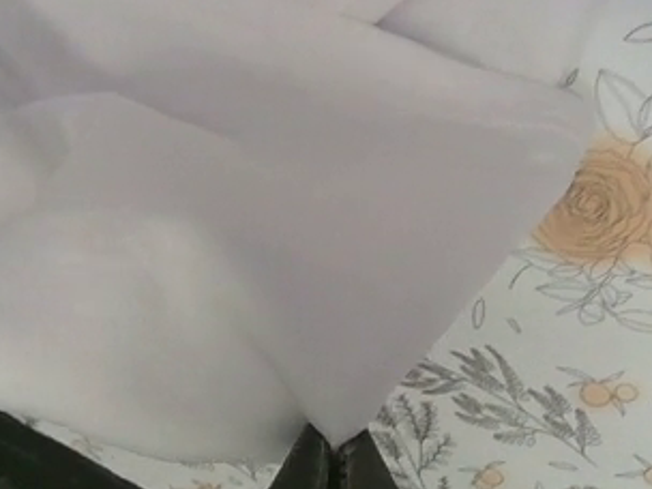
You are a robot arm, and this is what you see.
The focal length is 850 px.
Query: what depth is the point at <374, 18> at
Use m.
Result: 0.258 m
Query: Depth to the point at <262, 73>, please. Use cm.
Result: 25.3 cm
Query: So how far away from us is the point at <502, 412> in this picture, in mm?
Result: 325 mm
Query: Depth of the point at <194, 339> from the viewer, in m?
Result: 0.149 m
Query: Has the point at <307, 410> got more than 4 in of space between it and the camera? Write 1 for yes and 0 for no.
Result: 1
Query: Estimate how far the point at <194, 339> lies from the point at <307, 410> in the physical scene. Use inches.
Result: 0.9 in
